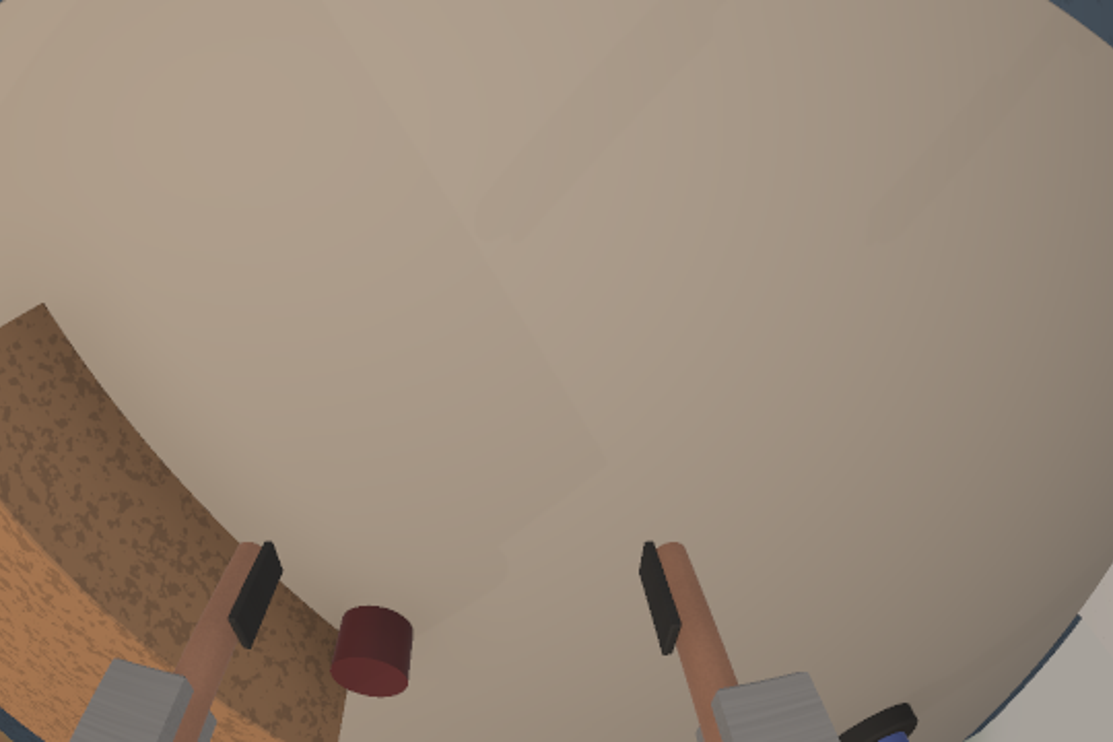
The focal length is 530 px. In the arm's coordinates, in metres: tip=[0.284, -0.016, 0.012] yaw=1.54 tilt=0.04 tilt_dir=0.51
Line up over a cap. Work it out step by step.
Cap: at (374, 652)
Spot straight below the gripper: (460, 463)
Offset right in the image: about -0.034 m
Offset up in the image: about -0.067 m
Image right, in the arm's axes = (cos(yaw), sin(yaw)) = (cos(1.54), sin(1.54)) = (0.031, 1.000)
Image up, in the arm's axes = (-sin(yaw), cos(yaw)) = (-1.000, 0.031)
Move = offset right * image right + offset up * image up = -0.034 * (0.031, 1.000) + (-0.067) * (-1.000, 0.031) = (0.066, -0.036) m
Target = tip + move = (0.284, -0.016) + (0.066, -0.036) = (0.350, -0.052) m
Length of the move = sqrt(0.066^2 + (-0.036)^2) = 0.075 m
Lined up before moving (within 0.02 m)? 0.075 >= 0.02, so no
